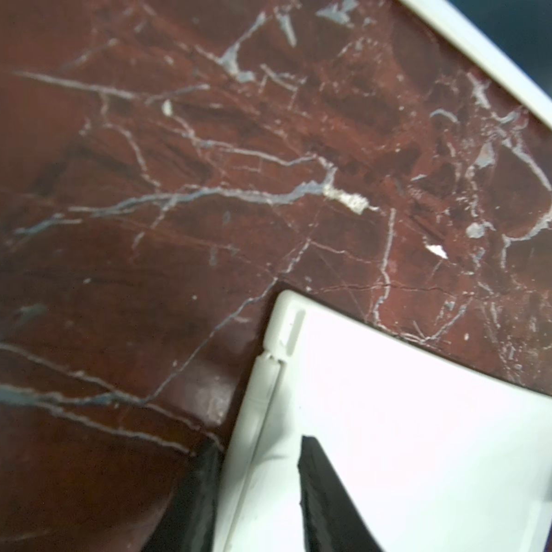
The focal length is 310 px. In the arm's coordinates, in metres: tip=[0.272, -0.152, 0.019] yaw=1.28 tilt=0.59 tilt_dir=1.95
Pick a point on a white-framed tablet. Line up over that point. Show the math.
White-framed tablet: pixel (526, 41)
Going straight down, the gripper lands at: (249, 438)
Error right in the image ≈ 0.135 m
Error up in the image ≈ 0.143 m
Image right, in the arm's axes = (cos(yaw), sin(yaw)) = (cos(1.28), sin(1.28)) = (0.287, 0.958)
Image up, in the arm's axes = (-sin(yaw), cos(yaw)) = (-0.958, 0.287)
Move = error right · image right + error up · image up = 0.135 · (0.287, 0.958) + 0.143 · (-0.958, 0.287) = (-0.098, 0.170) m
Target = tip + move = (0.272, -0.152) + (-0.098, 0.170) = (0.174, 0.018) m
Length of the move = √((-0.098)² + 0.170²) = 0.196 m
Lined up before moving (within 0.02 m)? 0.196 ≥ 0.02, so no
